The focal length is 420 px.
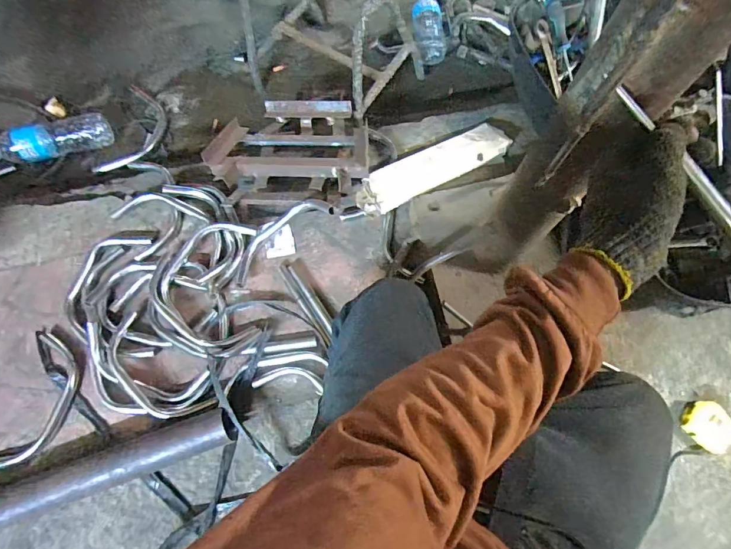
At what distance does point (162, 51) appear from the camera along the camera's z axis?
3.945 feet

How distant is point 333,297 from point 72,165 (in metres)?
0.77

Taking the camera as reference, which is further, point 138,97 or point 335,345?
point 138,97

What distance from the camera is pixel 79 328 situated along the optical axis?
2.543 feet

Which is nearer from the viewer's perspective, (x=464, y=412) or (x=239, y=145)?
(x=464, y=412)

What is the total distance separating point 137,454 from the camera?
0.69 m

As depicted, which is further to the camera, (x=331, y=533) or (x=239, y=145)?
(x=239, y=145)

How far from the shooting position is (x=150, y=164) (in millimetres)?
891

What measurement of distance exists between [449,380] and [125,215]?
0.80m

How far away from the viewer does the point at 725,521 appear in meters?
0.66

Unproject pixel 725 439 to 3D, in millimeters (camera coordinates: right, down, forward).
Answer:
(605, 276, 674)

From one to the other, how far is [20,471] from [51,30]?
1123 mm

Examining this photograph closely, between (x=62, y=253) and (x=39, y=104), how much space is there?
54.7cm

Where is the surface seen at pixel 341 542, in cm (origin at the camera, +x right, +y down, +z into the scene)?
(-1.1, 12.6, 19.8)

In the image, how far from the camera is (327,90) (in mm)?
1172

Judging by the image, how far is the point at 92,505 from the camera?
2.296 feet

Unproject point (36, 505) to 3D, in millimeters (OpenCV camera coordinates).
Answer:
(-508, 357, 677)

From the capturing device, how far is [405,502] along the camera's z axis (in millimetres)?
236

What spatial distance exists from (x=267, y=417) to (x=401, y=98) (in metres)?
0.85

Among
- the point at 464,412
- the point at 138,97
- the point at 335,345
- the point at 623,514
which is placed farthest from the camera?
the point at 138,97

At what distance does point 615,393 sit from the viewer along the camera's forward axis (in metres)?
0.52

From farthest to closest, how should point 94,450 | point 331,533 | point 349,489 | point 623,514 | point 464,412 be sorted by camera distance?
1. point 94,450
2. point 623,514
3. point 464,412
4. point 349,489
5. point 331,533

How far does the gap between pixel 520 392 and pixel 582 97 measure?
0.27m
